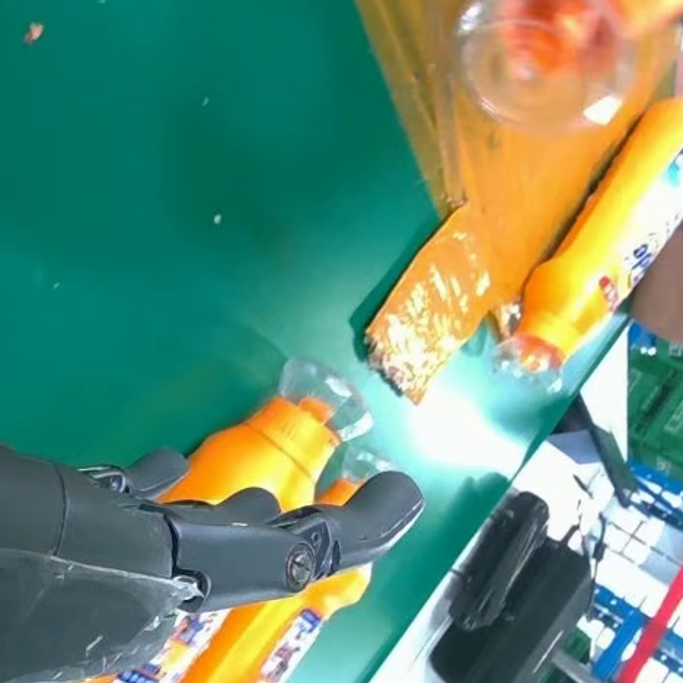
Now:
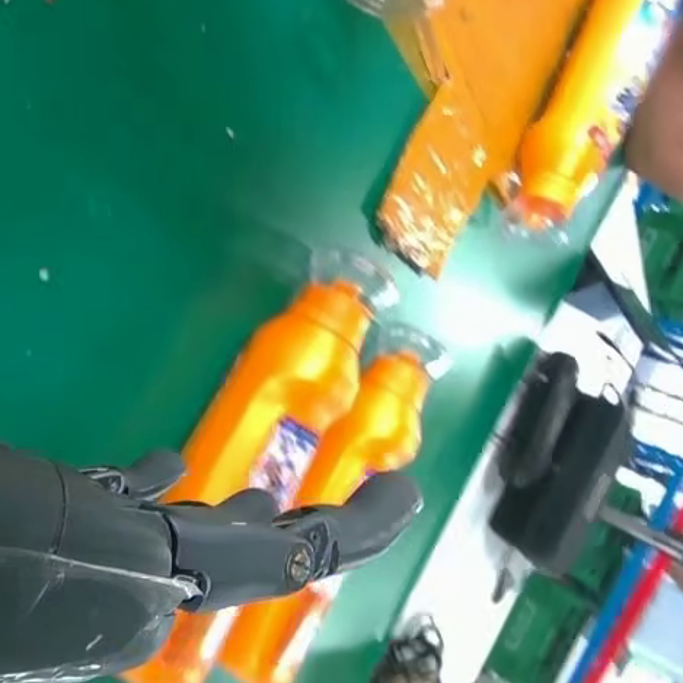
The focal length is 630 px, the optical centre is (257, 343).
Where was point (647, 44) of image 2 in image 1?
[669, 205]
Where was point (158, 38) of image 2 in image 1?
[153, 106]
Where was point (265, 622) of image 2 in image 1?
out of view
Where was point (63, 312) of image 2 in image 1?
out of view
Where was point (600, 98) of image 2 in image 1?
[616, 248]
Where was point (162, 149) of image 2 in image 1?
[136, 225]
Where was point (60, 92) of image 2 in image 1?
[25, 145]
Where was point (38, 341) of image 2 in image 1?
out of view
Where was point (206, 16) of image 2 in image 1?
[213, 93]
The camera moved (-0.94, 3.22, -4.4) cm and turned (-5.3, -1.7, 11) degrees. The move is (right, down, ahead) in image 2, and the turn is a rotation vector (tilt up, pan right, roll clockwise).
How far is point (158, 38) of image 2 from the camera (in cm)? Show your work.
Same point in image 1: (153, 106)
Lens distortion: small
Without the rotation = (153, 106) rotated by (5.3, 1.7, -11) degrees = (118, 62)
Parallax in x = 118 - 158 = -40 px
Pixels from centre = 118 - 257 = -139 px
Depth = (focal length * move right - pixels from centre * move ahead) / parallax = (630 * (-0.94) - (-139) * (-4.4)) / (-40) = (-592.2 - 611.6) / (-40) = -1203.8 / (-40) = 30.1 cm
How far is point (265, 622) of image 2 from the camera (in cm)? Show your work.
Same point in image 1: out of view, so can't triangulate
Depth: about 44.1 cm
